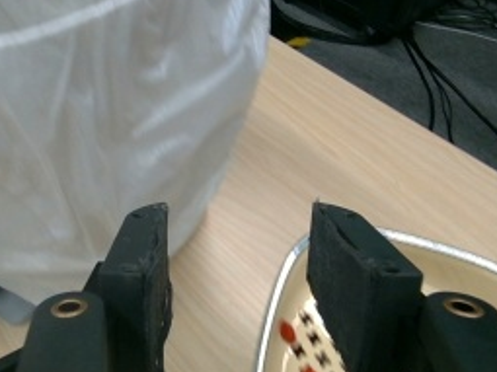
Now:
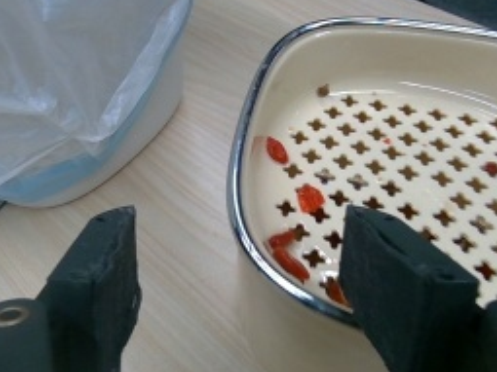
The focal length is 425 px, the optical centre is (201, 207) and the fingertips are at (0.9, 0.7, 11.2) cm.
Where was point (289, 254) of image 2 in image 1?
out of view
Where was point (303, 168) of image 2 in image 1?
[306, 350]
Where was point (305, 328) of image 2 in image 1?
out of view
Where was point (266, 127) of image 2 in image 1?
[281, 309]
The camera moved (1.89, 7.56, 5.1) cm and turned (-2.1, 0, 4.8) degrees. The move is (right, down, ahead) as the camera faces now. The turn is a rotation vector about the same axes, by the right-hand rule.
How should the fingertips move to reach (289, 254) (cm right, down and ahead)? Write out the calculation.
Same point in image 1: out of view, so can't triangulate
Estimated depth ≈ 13.9 cm
Right of the camera = (x - centre x) * depth / focal length = (289 - 201) * 13.9 / 425 = 2.9 cm
Down from the camera = (y - centre y) * depth / focal length = (254 - 207) * 13.9 / 425 = 1.5 cm
From the fingertips = (right, down, depth) - fingertips = (2.9, 1.5, 13.9) - (0.9, 0.7, 11.2) = (2.0, 0.8, 2.7) cm
Between the fingers? no
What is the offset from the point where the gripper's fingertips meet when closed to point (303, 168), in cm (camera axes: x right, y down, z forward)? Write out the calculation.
Same point in image 1: (306, 350)
Lens distortion: small
With the camera's turn undone = (306, 350) rotated by (2.1, 0, -4.8) degrees = (316, 324)
Disparity in y = 324 - 168 = 156 px
Pixels from centre = 324 - 207 = 117 px
Depth = (focal length * move down - pixels from centre * move ahead) / disparity = (425 * 7.56 - 117 * 5.1) / 156 = (3213 - 596.7) / 156 = 2616.3 / 156 = 16.8 cm
Right of the camera = (x - centre x) * depth / focal length = (303 - 201) * 16.8 / 425 = 4.0 cm
Down from the camera = (y - centre y) * depth / focal length = (168 - 207) * 16.8 / 425 = -1.5 cm
From the fingertips = (right, down, depth) - fingertips = (4.0, -1.5, 16.8) - (0.9, 0.7, 11.2) = (3.1, -2.2, 5.6) cm
Between the fingers? no
